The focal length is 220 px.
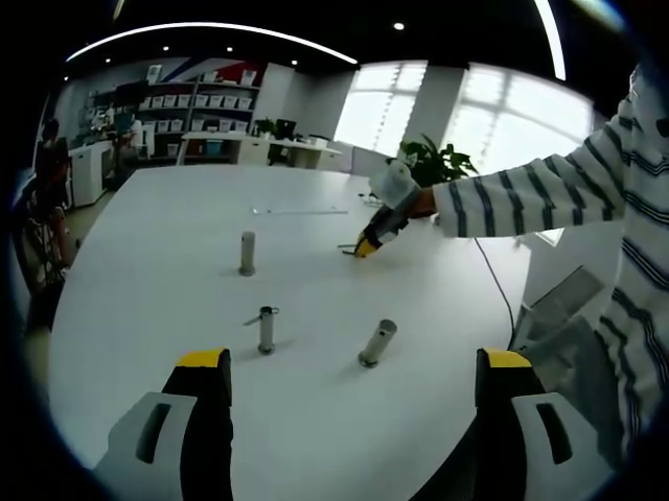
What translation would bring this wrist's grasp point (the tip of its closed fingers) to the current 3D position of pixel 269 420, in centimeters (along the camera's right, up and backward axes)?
(-7.7, -9.1, -3.4)

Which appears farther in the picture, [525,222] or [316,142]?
[316,142]

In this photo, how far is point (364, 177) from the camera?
1.41 metres

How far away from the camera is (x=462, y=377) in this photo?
0.811 feet

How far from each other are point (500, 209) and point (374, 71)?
14.384 feet

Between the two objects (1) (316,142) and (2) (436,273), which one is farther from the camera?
(1) (316,142)

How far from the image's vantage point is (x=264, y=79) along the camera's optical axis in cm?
359.6

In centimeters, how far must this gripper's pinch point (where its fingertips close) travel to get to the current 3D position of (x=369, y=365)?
14.4

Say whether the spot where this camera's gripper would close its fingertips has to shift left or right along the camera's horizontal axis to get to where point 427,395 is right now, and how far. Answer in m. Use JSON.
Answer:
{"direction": "right", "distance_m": 0.089}

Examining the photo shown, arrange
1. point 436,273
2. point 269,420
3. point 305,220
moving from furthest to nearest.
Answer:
point 305,220 → point 436,273 → point 269,420

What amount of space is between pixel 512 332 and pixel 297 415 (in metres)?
0.45

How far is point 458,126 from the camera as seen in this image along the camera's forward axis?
7.183 feet

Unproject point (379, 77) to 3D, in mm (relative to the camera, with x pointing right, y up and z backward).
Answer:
(539, 3199, -3010)

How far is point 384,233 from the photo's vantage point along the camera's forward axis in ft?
1.33

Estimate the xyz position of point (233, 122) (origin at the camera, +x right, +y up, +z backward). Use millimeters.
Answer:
(-2493, 2851, -3639)

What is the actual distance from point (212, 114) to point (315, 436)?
5.29 m

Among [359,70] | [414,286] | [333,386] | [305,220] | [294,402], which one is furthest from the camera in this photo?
[359,70]

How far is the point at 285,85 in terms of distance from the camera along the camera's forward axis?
3.97 m

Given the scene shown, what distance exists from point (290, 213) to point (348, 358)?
420 mm

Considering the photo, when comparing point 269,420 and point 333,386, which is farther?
point 333,386

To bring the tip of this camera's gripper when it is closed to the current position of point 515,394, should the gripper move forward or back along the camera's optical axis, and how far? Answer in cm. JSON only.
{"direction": "back", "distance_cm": 5.9}

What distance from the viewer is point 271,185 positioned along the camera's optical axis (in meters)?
0.72

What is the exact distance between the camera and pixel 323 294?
32.7 cm

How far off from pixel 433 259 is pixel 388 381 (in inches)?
16.09

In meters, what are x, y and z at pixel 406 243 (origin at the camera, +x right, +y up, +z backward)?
(0.156, 0.033, -0.601)

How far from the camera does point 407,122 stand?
8.795 feet
